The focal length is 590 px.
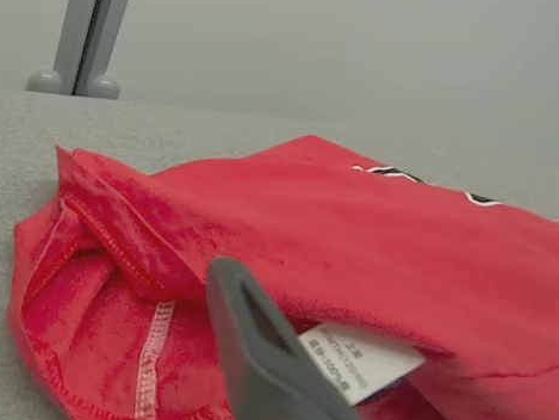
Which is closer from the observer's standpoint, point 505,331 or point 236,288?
point 236,288

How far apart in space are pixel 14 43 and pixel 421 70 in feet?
1.843

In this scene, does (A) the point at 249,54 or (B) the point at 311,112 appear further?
(B) the point at 311,112

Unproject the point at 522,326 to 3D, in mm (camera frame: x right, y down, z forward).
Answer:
(86, 43, 243)

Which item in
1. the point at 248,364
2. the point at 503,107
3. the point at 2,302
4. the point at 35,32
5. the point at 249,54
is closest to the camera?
the point at 248,364

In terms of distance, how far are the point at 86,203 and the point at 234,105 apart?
581mm

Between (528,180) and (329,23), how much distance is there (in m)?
0.350

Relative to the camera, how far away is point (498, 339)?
222 millimetres

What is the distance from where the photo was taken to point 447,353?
0.638ft

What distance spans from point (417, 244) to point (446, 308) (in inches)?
1.41

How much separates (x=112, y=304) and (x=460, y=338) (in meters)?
0.114

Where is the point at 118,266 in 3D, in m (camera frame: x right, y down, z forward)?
(-0.058, 0.021, 0.209)

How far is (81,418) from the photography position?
16.3cm

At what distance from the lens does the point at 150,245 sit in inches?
8.03

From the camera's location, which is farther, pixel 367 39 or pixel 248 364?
pixel 367 39

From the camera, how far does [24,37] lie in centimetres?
57.8

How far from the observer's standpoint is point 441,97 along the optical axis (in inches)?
37.69

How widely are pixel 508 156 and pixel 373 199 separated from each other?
0.322 m

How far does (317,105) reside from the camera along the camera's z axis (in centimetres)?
84.8

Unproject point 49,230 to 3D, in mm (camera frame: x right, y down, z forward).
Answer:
(-83, 8, 205)

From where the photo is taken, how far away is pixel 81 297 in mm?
195

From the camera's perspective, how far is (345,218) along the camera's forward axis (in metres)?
0.243

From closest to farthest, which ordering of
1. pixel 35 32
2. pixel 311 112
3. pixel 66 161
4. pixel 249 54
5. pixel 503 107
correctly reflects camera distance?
1. pixel 66 161
2. pixel 35 32
3. pixel 249 54
4. pixel 311 112
5. pixel 503 107
